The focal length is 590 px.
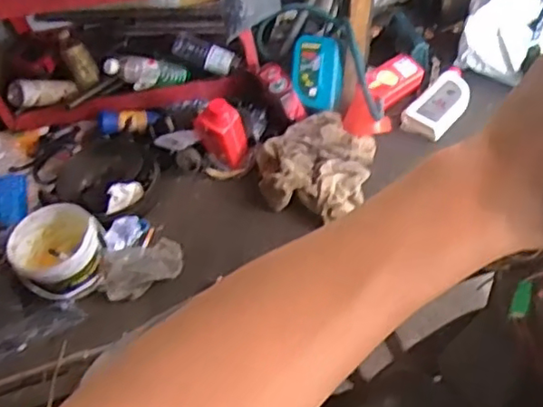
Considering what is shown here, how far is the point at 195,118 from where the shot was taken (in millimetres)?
1445

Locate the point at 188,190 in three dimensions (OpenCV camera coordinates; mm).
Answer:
(-193, -33, 1485)

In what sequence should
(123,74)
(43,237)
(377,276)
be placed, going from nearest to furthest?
(377,276) < (43,237) < (123,74)

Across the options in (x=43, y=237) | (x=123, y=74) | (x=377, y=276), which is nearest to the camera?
(x=377, y=276)

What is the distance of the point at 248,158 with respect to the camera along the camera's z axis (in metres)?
1.50

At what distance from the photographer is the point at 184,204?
1.47 metres

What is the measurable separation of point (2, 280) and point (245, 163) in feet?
1.87

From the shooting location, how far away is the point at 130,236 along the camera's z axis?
1399mm

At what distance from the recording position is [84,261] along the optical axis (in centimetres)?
130.0

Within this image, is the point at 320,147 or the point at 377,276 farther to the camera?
the point at 320,147

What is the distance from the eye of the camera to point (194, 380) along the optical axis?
0.25 metres

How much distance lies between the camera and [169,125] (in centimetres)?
146.0

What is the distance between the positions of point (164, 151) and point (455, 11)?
0.95m

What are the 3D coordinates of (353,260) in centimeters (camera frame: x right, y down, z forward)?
(3.6, 2.5, 25.4)

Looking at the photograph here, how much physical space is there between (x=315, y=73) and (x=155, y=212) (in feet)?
1.68

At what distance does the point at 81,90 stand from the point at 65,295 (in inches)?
20.70

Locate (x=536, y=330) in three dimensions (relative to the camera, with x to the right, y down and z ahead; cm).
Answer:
(23.1, 11.1, 48.8)

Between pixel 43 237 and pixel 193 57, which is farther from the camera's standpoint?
pixel 193 57

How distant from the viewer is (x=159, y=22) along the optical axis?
66.29 inches

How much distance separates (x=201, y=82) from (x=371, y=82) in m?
0.44

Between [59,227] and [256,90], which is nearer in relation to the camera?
[59,227]

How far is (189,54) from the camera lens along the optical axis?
61.60 inches

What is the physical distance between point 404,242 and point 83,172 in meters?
1.38
